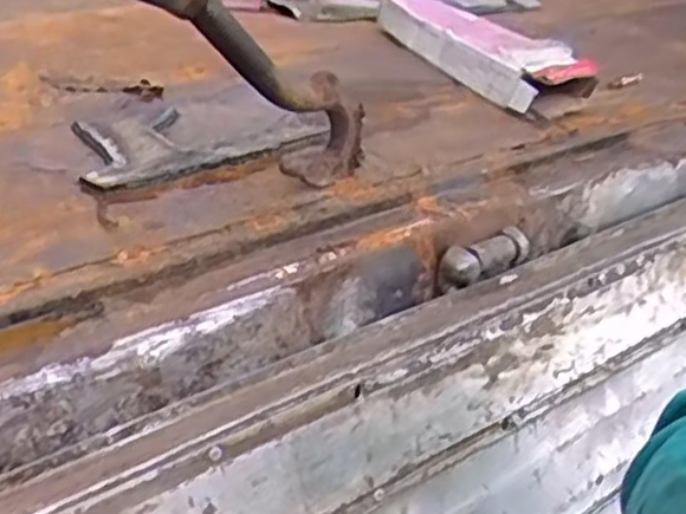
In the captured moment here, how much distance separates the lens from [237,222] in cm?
60.0

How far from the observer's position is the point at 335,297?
0.597 metres

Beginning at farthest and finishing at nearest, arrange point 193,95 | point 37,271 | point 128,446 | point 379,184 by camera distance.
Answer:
point 193,95, point 379,184, point 37,271, point 128,446

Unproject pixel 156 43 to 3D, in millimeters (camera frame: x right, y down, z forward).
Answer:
(-208, -238, 951)

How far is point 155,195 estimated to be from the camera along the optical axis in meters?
0.626

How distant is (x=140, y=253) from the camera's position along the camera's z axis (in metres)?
0.555

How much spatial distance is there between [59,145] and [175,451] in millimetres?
336

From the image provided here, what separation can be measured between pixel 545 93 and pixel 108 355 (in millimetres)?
550

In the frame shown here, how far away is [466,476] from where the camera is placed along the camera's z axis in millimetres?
624

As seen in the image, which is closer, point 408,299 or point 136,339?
point 136,339

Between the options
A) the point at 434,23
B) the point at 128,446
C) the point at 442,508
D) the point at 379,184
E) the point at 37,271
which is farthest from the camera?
the point at 434,23

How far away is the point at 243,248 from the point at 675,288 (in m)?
0.436

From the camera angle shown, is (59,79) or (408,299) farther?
(59,79)

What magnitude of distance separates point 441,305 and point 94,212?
0.261 metres

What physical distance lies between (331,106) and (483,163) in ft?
0.571

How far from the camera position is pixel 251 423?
0.498 metres

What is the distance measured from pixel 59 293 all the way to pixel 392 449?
0.238 metres

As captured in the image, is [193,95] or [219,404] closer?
[219,404]

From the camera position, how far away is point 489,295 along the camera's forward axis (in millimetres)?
650

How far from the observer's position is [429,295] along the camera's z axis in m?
0.661

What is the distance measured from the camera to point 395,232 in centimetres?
63.3

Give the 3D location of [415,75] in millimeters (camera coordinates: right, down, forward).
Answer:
(85, -212, 1001)

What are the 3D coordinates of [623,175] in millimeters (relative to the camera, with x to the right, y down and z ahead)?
(263, -76, 804)
